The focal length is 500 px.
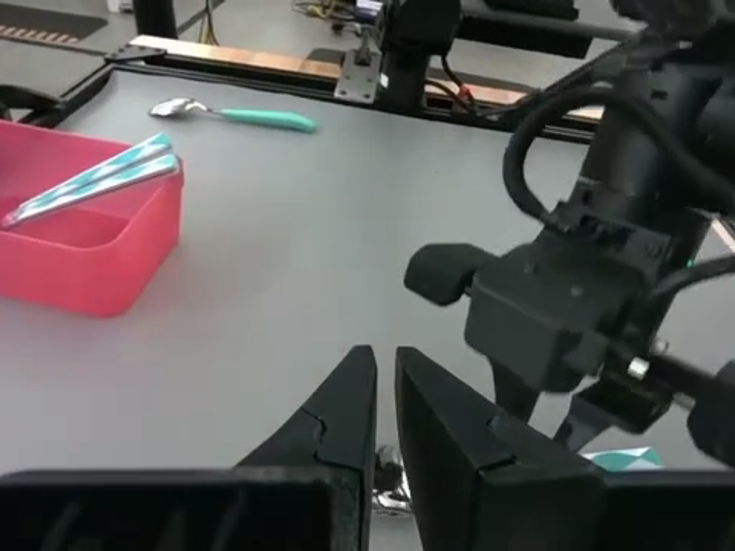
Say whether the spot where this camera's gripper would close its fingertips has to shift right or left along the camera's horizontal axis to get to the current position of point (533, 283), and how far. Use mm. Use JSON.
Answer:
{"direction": "right", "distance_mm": 57}

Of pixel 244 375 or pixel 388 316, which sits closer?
pixel 244 375

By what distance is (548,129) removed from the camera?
64.4 centimetres

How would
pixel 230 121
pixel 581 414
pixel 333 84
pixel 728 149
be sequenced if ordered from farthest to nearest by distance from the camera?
pixel 333 84 > pixel 230 121 > pixel 581 414 > pixel 728 149

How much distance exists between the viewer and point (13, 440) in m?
0.257

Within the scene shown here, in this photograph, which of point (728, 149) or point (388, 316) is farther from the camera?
point (388, 316)

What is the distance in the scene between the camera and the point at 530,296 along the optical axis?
182 mm

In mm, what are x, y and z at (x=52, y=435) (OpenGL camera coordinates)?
(-174, -88, -262)

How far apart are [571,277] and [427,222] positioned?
0.285 m

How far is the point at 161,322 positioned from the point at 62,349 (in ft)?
0.206

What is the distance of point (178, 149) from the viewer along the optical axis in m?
0.506

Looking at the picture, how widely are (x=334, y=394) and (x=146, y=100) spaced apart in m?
0.602

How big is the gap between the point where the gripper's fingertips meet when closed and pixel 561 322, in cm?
8.7

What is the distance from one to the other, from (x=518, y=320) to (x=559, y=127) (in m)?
0.549

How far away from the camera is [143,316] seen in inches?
13.21

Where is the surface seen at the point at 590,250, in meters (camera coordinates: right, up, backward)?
(0.087, 0.010, -0.200)

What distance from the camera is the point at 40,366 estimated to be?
0.293m

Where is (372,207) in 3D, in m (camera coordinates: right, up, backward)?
(0.004, 0.065, -0.473)

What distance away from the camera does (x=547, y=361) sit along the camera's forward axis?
0.577ft

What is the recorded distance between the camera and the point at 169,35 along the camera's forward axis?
1.779 meters

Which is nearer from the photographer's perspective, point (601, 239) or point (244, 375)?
point (601, 239)

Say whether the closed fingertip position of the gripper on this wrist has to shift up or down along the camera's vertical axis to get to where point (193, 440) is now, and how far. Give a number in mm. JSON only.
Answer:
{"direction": "down", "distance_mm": 73}

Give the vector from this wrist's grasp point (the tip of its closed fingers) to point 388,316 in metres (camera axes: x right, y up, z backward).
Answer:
(0.011, -0.010, -0.261)

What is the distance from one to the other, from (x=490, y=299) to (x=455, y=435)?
4.93 inches

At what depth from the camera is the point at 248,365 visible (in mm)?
319

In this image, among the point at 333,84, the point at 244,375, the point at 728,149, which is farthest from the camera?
the point at 333,84

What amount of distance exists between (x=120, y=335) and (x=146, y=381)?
4.4 cm
